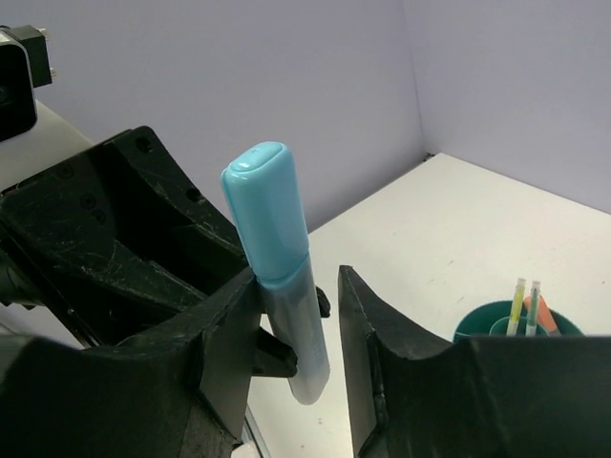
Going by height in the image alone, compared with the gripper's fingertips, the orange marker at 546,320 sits lower.
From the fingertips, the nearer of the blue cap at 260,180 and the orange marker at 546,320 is the blue cap.
